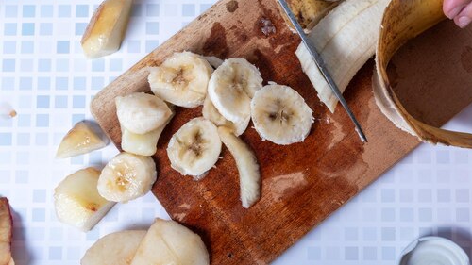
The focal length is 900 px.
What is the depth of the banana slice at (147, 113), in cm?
50.2
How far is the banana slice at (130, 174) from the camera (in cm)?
51.3
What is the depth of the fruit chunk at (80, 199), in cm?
52.4
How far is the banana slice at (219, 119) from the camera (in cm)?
51.1
